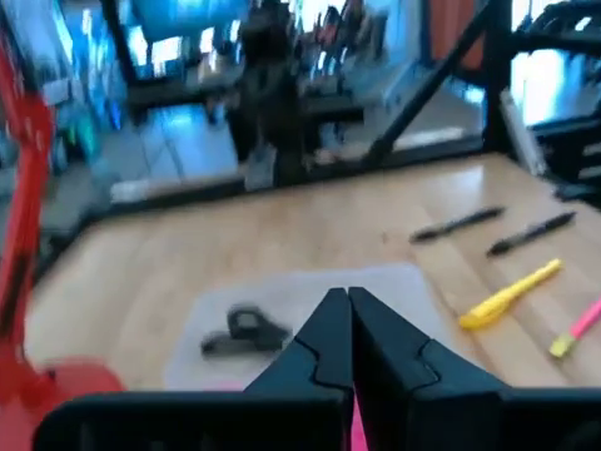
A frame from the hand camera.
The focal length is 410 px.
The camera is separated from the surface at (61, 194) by 125.4 inches.
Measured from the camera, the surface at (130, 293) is 19.3 inches away.
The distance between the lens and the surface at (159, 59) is 44.8 inches.
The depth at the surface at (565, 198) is 20.2 inches.
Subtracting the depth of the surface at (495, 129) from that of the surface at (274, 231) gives -4.0 inches.
